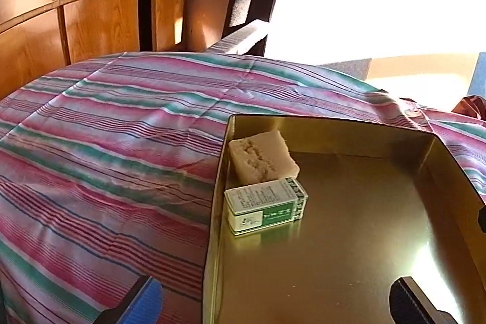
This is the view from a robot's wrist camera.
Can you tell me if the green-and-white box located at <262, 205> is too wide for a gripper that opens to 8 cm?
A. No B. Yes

A. No

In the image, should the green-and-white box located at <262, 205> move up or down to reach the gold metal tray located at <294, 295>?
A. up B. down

B. down

